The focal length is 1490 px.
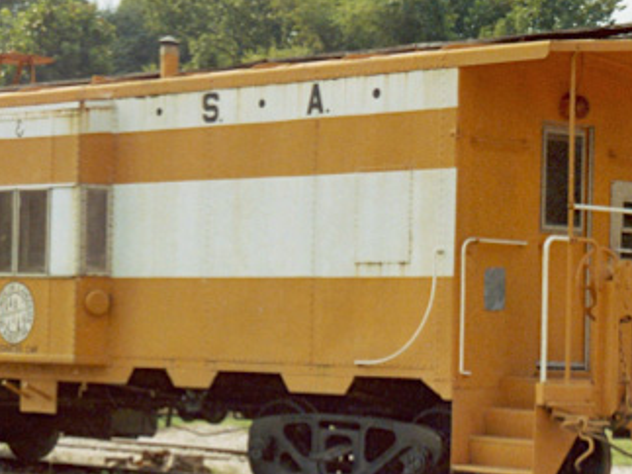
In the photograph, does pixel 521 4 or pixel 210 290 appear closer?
pixel 210 290

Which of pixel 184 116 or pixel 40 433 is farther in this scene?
pixel 40 433

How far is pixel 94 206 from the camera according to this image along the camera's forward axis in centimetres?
1399

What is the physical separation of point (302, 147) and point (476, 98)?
5.26 ft

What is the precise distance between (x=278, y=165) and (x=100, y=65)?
1654 inches

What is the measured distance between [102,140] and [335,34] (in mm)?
39130

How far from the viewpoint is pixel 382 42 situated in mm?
45473

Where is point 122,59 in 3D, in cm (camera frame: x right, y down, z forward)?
(-833, -763, 6398)

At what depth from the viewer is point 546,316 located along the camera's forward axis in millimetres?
11644

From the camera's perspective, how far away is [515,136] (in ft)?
41.2

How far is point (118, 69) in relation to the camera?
201 feet

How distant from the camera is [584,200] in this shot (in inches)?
519

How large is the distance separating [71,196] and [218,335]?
203cm

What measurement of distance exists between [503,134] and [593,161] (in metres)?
1.17

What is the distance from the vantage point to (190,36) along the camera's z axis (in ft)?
210

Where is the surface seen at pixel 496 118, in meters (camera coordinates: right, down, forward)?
(1.48, -0.97, 12.41)

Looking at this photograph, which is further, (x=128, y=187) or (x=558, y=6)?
(x=558, y=6)

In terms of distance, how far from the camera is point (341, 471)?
43.0 feet

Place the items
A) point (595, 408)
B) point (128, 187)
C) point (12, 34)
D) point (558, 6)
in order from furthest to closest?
point (12, 34) > point (558, 6) > point (128, 187) > point (595, 408)

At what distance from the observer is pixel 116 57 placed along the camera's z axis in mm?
63434

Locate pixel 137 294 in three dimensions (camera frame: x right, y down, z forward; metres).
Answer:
(-1.65, 0.54, 13.79)

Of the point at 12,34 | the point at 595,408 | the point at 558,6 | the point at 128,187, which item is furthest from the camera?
the point at 12,34

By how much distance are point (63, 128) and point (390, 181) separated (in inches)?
138
